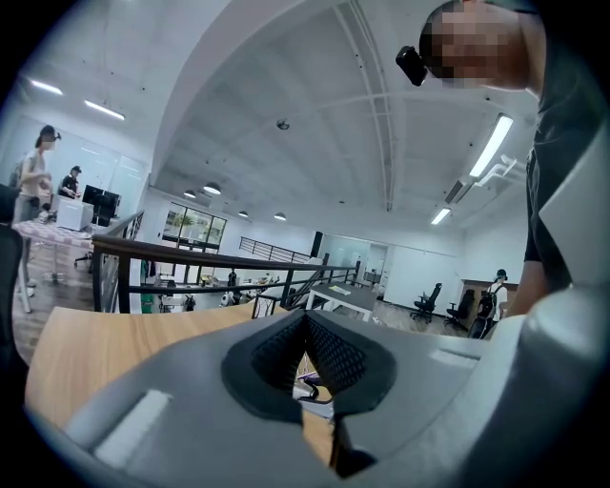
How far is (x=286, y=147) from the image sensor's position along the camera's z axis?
3333mm

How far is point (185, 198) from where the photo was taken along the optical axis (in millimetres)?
5462

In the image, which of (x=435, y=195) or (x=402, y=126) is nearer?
(x=402, y=126)

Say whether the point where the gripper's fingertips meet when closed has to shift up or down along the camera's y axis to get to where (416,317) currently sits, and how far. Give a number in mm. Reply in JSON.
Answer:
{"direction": "down", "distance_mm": 2536}

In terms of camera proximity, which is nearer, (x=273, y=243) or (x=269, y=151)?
(x=269, y=151)

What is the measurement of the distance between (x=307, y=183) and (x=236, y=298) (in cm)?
578.0

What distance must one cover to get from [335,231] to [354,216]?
3.111 feet

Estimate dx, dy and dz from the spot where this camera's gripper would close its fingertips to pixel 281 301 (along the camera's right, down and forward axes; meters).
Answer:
(-0.261, 0.628, 1.421)

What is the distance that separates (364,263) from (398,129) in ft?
16.038

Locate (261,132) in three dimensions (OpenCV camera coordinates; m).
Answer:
(-1.025, -2.615, 2.914)

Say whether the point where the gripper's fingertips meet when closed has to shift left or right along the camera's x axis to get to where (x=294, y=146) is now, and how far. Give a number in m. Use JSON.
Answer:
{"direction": "left", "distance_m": 0.265}

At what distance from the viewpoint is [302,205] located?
6738mm

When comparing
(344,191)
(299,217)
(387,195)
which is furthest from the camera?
(299,217)

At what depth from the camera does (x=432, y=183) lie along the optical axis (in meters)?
2.735

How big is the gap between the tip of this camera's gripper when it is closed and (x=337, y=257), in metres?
6.204

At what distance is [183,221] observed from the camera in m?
6.069

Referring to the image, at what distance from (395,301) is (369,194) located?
4.034 meters

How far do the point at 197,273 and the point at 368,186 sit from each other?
996.7 cm

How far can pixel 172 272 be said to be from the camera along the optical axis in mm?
6272

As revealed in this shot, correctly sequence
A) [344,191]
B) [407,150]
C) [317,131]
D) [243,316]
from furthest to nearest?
1. [344,191]
2. [317,131]
3. [407,150]
4. [243,316]

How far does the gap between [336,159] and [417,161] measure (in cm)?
194.4

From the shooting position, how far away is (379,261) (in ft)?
18.361

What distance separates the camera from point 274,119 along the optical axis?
2.465 metres

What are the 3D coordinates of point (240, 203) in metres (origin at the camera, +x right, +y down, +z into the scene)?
(-3.447, -2.049, 7.307)

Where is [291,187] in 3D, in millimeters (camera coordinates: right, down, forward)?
(-523, -2173, 5566)

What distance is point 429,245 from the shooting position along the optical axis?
164.96 inches
